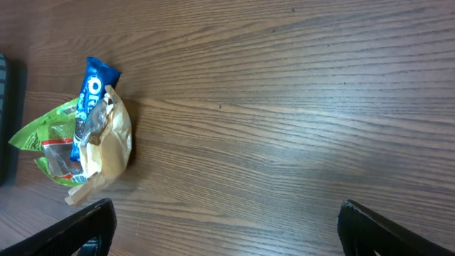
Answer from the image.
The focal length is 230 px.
Operator: Suppose the robot wants the tan packet at pixel column 106, row 150 to leave its view as fast as possible. Should it rotate the camera right or left?
Robot: Right.
Operator: Without any mirroring error, which side of the gripper does the blue packet at pixel column 102, row 77 show up on in the camera image, right or left?
Robot: Left.
Operator: Rotate this image 180 degrees: would the blue packet at pixel column 102, row 77 then appear lower than the tan packet at pixel column 106, row 150?
Robot: Yes.
